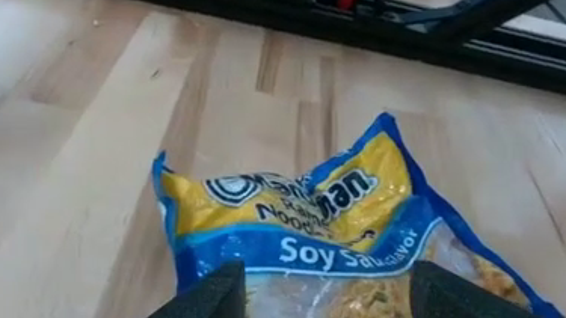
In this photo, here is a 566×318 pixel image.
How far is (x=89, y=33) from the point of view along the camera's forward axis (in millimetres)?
327

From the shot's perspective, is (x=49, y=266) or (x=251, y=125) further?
(x=251, y=125)

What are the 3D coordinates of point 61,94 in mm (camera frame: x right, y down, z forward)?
(-122, -35, 272)

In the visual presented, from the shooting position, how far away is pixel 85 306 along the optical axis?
0.177 meters

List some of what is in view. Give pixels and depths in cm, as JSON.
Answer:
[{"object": "pale wooden table", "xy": [39, 207], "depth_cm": 20.9}]

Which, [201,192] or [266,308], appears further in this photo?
[201,192]

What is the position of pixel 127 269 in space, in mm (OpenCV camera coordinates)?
(-62, 44, 194)

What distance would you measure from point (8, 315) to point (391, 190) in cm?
16.0

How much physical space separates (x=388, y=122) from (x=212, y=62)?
0.476ft

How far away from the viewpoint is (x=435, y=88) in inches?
14.60

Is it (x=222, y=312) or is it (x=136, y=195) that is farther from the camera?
(x=136, y=195)

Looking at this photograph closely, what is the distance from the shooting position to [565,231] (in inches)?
10.61

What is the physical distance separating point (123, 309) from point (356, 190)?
112 millimetres

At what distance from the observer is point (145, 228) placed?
21.1 centimetres

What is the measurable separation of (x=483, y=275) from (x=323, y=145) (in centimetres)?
12.4

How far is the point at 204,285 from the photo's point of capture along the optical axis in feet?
0.292

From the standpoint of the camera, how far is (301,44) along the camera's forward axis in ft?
1.250

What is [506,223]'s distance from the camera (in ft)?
0.865
